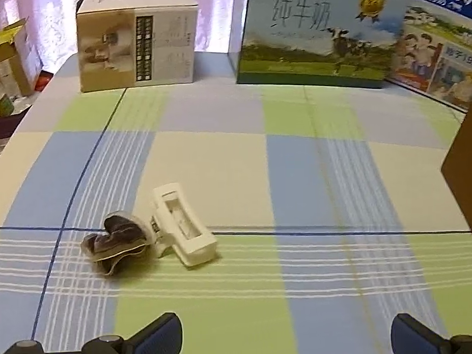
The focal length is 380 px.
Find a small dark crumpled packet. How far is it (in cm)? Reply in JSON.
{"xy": [115, 242], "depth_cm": 28.3}
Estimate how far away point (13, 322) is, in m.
0.255
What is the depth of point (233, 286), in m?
0.330
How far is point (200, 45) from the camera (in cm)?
141.6
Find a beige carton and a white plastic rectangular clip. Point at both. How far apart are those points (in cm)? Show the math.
Beige carton: at (138, 40), depth ~ 47.9 cm
White plastic rectangular clip: at (184, 226), depth ~ 34.2 cm
Offset in the image plane ~ 29.9 cm
Depth offset = 47.9 - 34.2 = 13.7 cm
Straight-line distance = sqrt(offset in the image plane**2 + depth offset**2) = sqrt(29.9**2 + 13.7**2) = 32.9 cm
